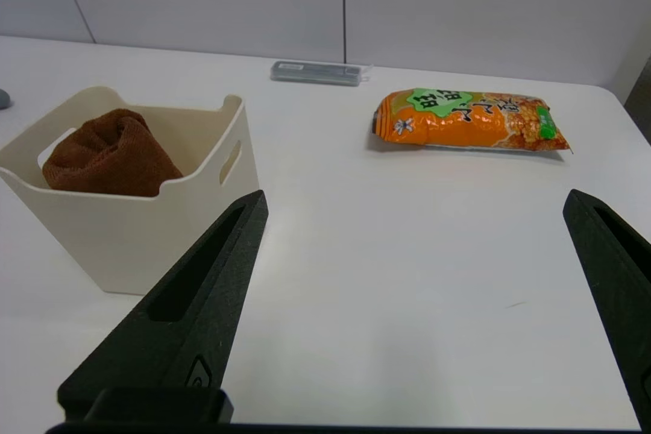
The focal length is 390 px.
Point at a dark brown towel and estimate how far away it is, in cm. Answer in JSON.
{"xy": [110, 160], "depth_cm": 22.2}
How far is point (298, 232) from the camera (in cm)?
34.8
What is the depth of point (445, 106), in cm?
42.7
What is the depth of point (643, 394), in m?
0.079
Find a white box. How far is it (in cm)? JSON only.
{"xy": [126, 234], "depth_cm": 23.5}
